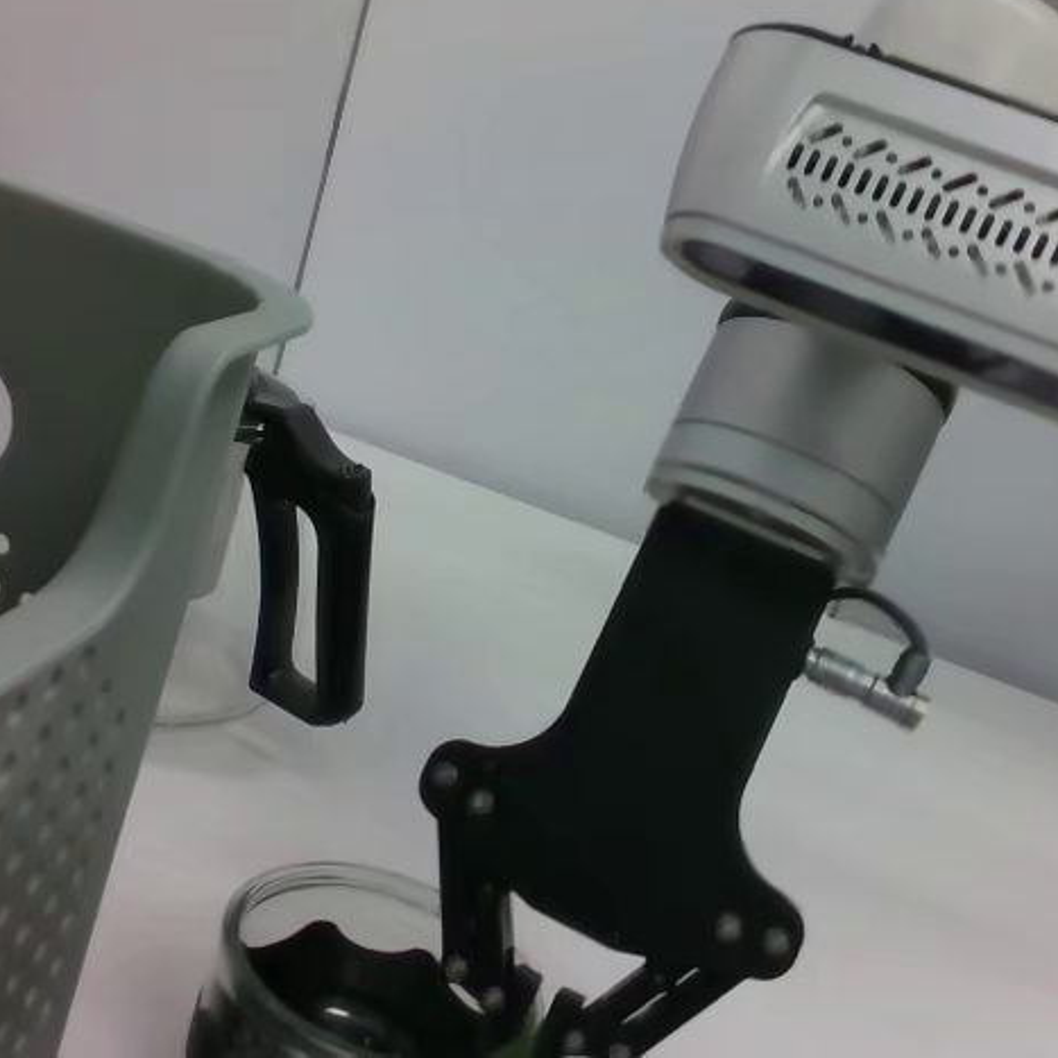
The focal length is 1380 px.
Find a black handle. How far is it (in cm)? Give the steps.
Location: (297, 467)
Edges: (306, 407), (315, 724)
Span in the image = sqrt((315 - 306)^2 + (724 - 407)^2) = 317 px
Real span ≈ 10.8 cm
Depth = focal length * real span / span in the image = 1380 * 10.8 / 317 = 47.0 cm
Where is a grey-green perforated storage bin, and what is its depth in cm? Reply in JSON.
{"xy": [5, 814], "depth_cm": 20.5}
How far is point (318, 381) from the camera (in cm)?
89.0
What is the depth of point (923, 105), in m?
0.24
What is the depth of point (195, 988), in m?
0.36
